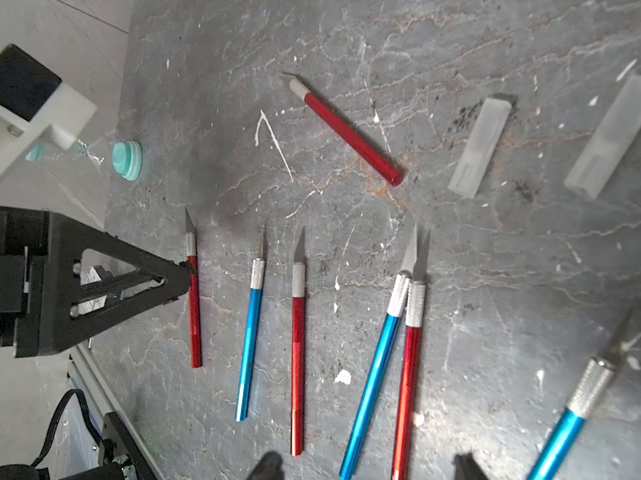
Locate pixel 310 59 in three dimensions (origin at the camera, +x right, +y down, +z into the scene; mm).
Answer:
(-5, -113, 257)

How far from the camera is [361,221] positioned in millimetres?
212

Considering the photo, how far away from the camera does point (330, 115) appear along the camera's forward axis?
22.9 cm

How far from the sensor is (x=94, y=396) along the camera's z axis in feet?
1.759

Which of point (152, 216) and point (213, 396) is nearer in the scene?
point (213, 396)

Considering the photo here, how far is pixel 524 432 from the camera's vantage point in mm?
137

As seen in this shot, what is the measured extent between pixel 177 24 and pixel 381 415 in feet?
1.354

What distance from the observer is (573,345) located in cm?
12.7

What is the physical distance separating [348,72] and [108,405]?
0.480 m

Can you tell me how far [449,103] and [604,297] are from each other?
10.7cm

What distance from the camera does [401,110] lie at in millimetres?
198

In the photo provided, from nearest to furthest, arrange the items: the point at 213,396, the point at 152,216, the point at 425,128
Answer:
the point at 425,128 < the point at 213,396 < the point at 152,216

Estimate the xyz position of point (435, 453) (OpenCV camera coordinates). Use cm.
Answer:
(5.6, 9.6, 16.6)

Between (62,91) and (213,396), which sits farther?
(213,396)

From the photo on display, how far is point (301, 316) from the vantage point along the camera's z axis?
0.780 feet

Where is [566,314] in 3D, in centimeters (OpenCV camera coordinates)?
(9.6, 2.7, 13.0)

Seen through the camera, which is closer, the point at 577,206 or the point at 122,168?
the point at 577,206

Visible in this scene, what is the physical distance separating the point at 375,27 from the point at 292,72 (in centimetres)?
7.5

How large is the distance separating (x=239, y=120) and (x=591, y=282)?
0.900 ft

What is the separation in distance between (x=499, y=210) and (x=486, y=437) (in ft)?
0.309

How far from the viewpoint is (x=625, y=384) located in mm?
115

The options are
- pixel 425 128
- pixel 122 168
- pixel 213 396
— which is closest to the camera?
pixel 425 128

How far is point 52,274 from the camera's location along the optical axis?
0.197m
